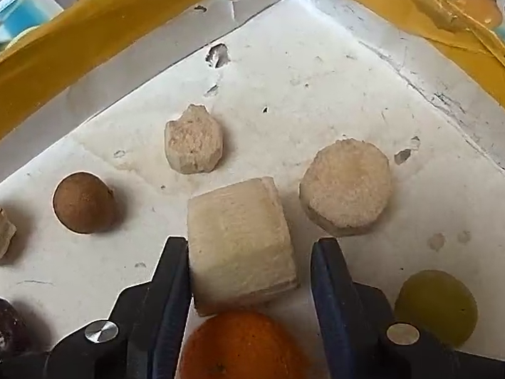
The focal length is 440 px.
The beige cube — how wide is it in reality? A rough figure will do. 3 centimetres
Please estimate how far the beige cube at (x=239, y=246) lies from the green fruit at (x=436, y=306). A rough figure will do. 6 centimetres
